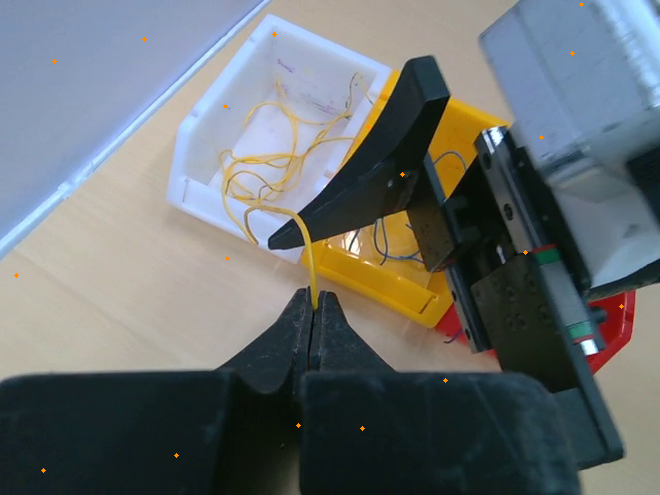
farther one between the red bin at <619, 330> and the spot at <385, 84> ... The spot at <385, 84>
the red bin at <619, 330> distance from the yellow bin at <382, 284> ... 6.9 inches
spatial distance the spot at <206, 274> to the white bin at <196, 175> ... 3.3 inches
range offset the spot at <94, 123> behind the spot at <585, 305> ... 9.2 inches
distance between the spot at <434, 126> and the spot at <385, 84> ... 8.1 inches
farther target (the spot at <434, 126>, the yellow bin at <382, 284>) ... The yellow bin at <382, 284>
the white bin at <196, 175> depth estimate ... 13.2 inches
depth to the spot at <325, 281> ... 13.8 inches
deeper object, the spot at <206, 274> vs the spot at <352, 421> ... The spot at <206, 274>
